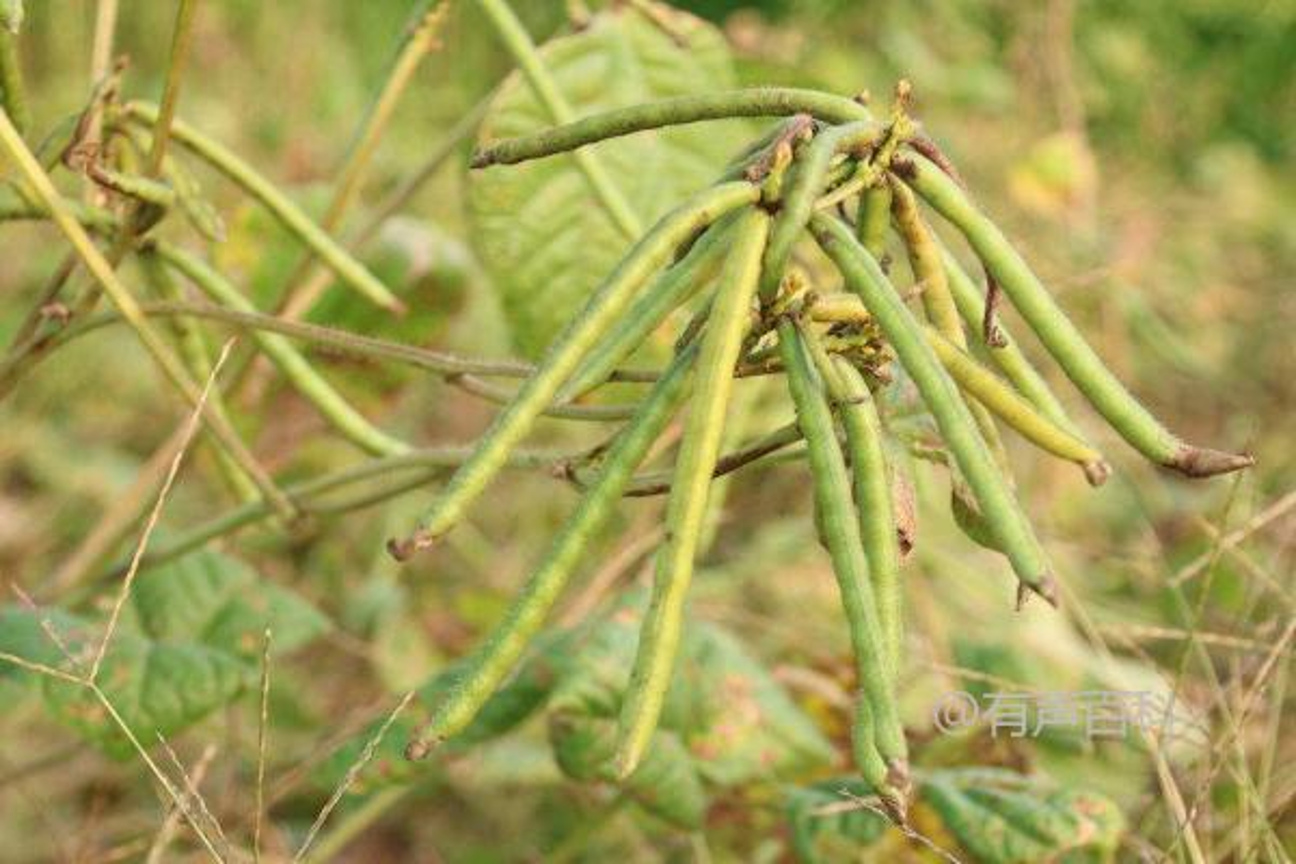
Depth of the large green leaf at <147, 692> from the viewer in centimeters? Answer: around 55.5 centimetres
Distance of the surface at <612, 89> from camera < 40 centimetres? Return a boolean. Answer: false
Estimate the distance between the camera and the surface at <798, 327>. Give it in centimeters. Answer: around 40.0 centimetres
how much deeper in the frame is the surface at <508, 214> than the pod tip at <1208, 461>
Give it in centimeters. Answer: around 23.7 centimetres
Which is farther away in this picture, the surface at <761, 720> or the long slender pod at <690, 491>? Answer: the surface at <761, 720>
